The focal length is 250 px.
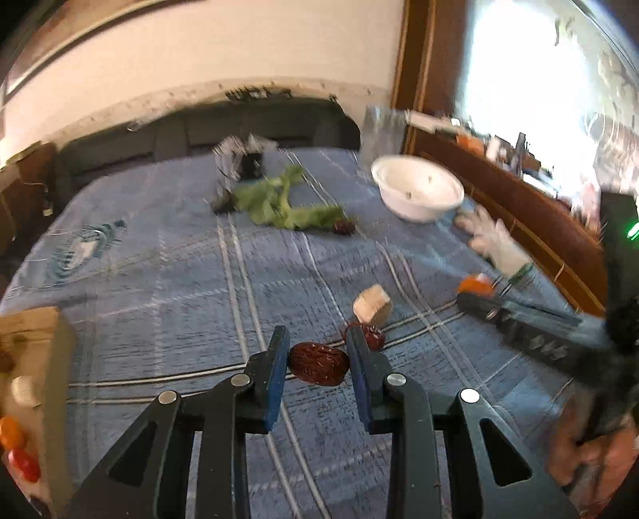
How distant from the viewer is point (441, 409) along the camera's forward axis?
63 millimetres

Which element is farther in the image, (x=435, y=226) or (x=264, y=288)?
(x=435, y=226)

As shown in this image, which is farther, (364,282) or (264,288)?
(364,282)

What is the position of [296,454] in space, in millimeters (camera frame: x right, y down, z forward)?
(-13, 113, 118)

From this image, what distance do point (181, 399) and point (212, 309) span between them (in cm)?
13.2

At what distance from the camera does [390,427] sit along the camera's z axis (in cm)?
6.4

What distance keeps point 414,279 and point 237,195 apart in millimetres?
255

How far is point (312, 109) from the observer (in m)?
1.071

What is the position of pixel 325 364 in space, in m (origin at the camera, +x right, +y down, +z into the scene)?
(0.003, 0.044, 0.107)

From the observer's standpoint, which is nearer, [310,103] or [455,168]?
[455,168]

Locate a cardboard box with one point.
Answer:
(37, 359)

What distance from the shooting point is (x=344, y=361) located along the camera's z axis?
0.359ft

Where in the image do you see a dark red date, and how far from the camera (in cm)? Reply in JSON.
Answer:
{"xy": [318, 363], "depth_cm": 10.7}

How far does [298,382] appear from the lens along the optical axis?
0.517 ft

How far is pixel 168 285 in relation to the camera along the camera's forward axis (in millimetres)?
200

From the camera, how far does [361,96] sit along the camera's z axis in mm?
1232

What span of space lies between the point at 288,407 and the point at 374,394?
94 mm

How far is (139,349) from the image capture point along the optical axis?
0.152 m

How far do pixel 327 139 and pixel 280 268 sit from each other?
1112 mm
